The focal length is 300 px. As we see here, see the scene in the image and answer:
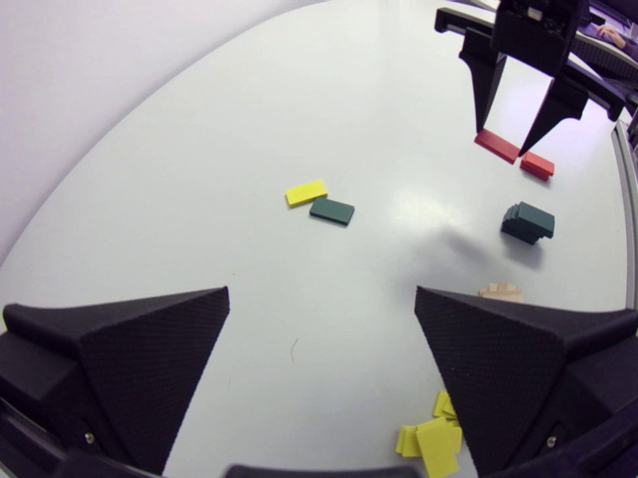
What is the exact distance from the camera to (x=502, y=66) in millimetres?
182

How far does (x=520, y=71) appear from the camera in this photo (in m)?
0.430

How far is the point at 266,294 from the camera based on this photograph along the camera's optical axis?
0.274m

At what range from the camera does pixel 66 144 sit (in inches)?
17.22

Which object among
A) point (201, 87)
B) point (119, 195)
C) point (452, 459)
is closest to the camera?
point (452, 459)

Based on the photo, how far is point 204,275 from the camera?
0.292 meters

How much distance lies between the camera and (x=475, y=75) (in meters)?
0.186

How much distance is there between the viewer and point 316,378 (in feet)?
0.755

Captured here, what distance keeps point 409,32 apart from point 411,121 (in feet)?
1.157

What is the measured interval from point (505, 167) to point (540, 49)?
0.238 metres

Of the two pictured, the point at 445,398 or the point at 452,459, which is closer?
the point at 452,459

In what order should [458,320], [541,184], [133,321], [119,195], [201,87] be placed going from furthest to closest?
[201,87] → [119,195] → [541,184] → [458,320] → [133,321]

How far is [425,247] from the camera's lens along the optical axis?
27.7 centimetres

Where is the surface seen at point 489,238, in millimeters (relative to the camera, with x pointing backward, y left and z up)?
(-271, -172, -2)

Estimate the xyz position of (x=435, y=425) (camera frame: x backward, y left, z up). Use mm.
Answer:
(-169, -80, -132)

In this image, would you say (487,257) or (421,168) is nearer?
(487,257)

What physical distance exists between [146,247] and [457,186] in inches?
14.45

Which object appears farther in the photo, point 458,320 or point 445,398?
point 445,398

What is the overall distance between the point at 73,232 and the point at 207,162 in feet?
0.828

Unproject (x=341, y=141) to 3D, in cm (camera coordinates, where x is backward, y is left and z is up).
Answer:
(-36.5, -2.9, 12.3)

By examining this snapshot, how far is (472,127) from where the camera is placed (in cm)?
35.5

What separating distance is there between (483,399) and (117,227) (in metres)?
0.428

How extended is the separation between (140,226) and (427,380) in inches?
14.31
